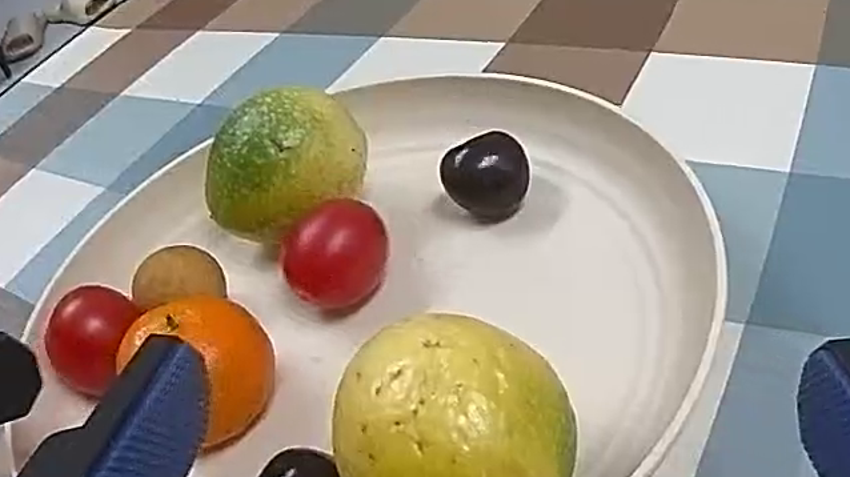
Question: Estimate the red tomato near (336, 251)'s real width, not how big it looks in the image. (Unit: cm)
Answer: 3.2 cm

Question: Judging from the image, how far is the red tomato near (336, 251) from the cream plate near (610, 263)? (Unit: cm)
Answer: 8.1 cm

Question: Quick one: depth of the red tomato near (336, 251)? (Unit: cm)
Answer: 23.5 cm

